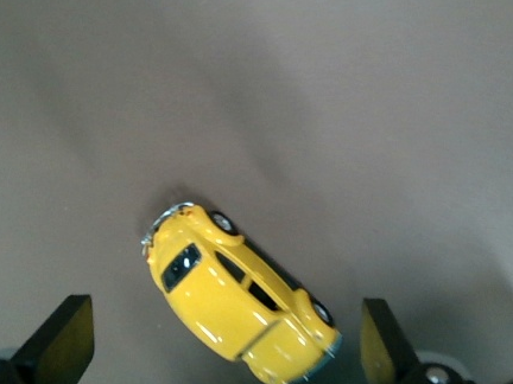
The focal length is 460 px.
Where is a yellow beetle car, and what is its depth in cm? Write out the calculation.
Pixel: (239, 306)
Endpoints: (153, 224), (315, 371)
Apparent size = √((315 - 153)² + (371 - 224)²) = 219 px
Actual size ≈ 11.2 cm
Distance = focal length · actual size / apparent size = 460 · 11.2 / 219 = 23.5 cm
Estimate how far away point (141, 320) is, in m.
0.263
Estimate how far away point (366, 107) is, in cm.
22.9
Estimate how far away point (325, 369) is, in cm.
25.3
